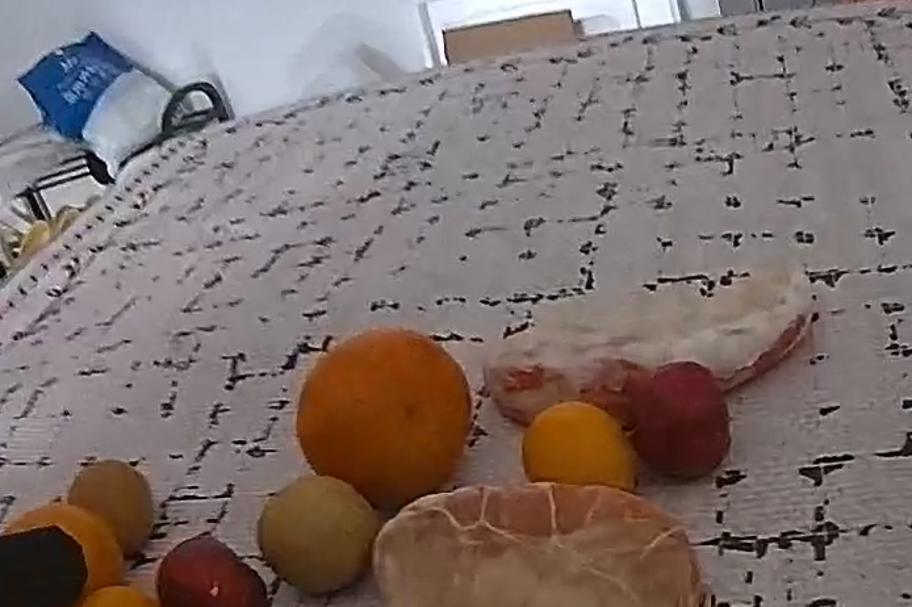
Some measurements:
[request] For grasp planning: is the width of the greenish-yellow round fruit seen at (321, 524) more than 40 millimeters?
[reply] No
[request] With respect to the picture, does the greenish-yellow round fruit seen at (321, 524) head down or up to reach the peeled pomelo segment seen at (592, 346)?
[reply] Up
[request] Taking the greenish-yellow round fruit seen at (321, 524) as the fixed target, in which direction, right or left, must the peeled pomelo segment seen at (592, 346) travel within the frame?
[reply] Left
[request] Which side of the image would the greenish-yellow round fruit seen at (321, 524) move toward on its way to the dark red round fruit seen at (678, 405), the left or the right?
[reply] Right
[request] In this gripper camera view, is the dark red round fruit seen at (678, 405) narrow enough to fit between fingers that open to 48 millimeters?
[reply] Yes
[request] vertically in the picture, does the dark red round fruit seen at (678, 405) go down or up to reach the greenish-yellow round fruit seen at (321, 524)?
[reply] Down
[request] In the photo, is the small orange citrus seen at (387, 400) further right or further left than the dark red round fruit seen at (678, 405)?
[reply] Left
